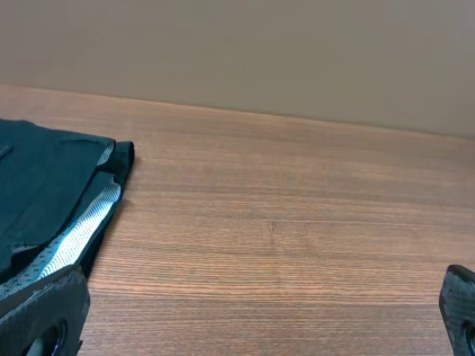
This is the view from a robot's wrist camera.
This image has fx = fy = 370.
Operator: How far left/right must the TCP travel to sit in line with the navy garment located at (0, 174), in centimetres? Answer in a sentence.
Robot: The sideways correction needed to align the end effector with the navy garment is 24.2 centimetres to the left.
Operator: i need the depth for the navy garment
Measure in centimetres. Answer in a sentence.
Robot: The z-distance from the camera to the navy garment is 32.9 centimetres.
